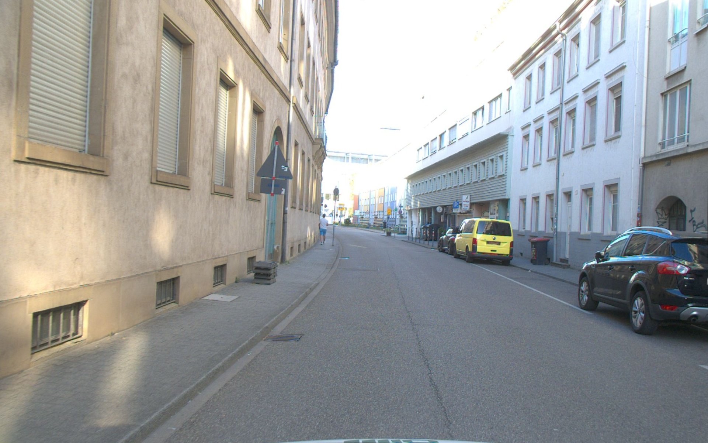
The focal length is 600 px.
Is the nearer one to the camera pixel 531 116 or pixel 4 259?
pixel 4 259

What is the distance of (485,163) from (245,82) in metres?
27.0

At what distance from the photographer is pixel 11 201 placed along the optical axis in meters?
5.08

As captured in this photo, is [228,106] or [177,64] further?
[228,106]

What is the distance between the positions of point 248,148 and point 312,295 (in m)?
3.61

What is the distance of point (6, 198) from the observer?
16.4 feet

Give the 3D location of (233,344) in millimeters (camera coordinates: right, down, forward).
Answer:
(-1475, 1413, 6978)

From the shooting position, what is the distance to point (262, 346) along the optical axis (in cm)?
744

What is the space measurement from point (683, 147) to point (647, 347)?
8432 millimetres

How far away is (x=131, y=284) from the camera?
7.41 metres

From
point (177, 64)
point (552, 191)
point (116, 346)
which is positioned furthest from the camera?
point (552, 191)

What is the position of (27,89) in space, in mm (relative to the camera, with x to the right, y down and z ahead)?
(-2893, -1065, 5178)

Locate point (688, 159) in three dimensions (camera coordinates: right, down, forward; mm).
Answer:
(8196, -1394, 14833)

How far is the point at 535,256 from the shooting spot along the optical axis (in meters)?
25.4

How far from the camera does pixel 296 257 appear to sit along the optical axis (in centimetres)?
2104

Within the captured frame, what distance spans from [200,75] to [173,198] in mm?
2227

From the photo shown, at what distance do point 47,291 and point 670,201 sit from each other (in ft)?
51.0

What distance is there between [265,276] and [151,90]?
241 inches

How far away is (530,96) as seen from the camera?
30672mm

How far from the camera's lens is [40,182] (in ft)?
17.9

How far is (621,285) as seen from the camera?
35.3 ft

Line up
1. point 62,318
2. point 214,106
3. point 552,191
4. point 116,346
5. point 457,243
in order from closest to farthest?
point 62,318 → point 116,346 → point 214,106 → point 552,191 → point 457,243

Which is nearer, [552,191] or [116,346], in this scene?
[116,346]
